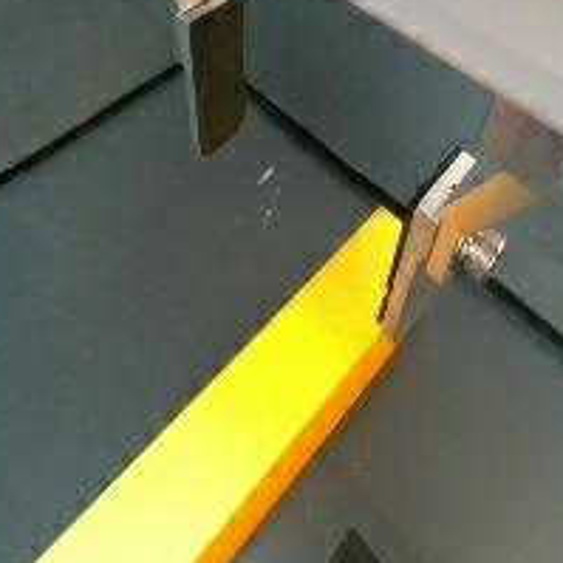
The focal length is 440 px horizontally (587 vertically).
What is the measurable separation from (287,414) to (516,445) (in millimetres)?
117

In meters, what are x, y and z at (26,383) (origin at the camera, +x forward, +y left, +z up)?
(0.219, 0.129, -0.039)

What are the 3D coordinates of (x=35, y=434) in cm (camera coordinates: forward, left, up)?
(20.6, 11.8, -5.5)

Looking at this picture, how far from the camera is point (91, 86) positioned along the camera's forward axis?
1.043 ft

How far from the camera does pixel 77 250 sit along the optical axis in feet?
0.87

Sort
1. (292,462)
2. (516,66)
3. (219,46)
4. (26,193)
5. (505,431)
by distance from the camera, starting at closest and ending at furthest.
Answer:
(516,66)
(219,46)
(292,462)
(505,431)
(26,193)

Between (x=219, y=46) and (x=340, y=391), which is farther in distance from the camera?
(x=340, y=391)

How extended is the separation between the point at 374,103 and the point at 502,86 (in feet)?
0.79

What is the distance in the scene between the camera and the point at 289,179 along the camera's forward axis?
30.0cm

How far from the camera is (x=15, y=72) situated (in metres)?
0.29

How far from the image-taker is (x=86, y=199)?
286 millimetres

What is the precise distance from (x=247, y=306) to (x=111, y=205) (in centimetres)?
10.8

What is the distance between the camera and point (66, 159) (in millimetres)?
305

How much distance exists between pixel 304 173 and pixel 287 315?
12.4cm

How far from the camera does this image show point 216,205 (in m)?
0.29

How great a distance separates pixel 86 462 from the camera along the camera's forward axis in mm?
201

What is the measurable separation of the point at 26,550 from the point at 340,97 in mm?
265

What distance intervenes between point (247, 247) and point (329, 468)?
4.41 inches

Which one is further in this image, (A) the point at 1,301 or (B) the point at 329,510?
(A) the point at 1,301

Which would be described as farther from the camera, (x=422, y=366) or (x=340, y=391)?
(x=422, y=366)

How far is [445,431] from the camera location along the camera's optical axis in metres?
0.21

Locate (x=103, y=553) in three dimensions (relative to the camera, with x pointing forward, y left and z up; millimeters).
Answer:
(147, 61, -70)

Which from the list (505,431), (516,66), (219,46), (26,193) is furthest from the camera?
(26,193)
